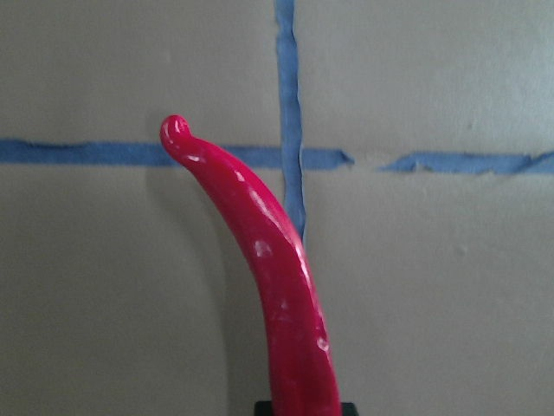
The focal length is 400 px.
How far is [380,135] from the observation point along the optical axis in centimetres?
18.8

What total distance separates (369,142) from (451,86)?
0.055 m

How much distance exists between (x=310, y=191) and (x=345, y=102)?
46mm

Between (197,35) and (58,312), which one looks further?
(197,35)

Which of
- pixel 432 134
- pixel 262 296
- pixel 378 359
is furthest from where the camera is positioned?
pixel 432 134

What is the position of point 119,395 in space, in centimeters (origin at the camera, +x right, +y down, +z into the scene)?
(-5.9, 6.9, 15.0)

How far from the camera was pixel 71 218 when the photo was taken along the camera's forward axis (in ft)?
0.518

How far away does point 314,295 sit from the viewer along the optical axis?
5.84 inches

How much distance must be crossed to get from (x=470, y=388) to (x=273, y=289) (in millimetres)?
105

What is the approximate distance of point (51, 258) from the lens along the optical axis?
0.505 ft

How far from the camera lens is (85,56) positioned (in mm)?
169

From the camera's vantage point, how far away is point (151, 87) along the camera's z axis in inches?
6.78

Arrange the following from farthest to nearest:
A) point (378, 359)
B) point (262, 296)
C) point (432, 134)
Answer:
point (432, 134) → point (378, 359) → point (262, 296)

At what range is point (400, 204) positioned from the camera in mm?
185

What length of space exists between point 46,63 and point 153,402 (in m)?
0.143

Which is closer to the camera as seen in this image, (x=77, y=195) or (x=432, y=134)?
(x=77, y=195)

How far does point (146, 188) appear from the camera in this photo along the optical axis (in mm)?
165

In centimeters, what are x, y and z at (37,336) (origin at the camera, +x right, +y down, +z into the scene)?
(-8.9, 4.7, 14.8)

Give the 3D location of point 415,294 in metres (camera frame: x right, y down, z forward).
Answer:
(0.061, 0.037, 0.179)

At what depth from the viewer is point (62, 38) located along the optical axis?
0.169 metres

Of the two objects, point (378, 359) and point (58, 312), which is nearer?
point (58, 312)

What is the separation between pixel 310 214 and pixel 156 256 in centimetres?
6.7

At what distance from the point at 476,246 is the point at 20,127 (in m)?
0.204
